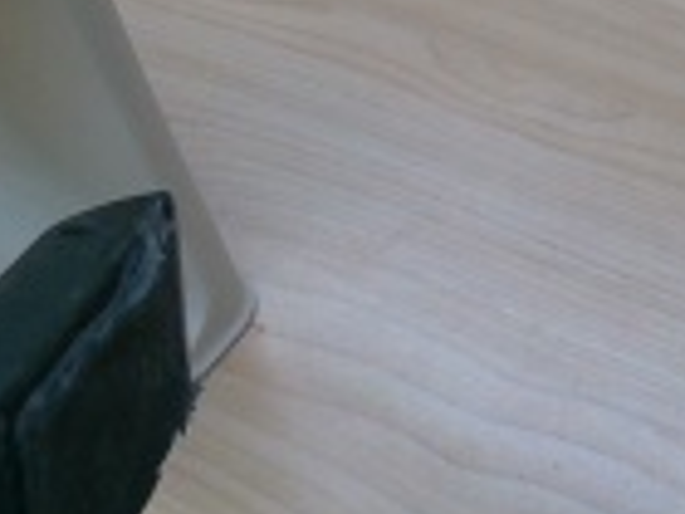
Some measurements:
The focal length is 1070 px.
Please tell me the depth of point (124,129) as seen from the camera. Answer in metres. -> 0.239 m
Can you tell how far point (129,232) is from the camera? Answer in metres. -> 0.094 m
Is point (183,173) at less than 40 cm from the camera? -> yes
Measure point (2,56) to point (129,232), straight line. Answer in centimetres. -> 16.2 cm
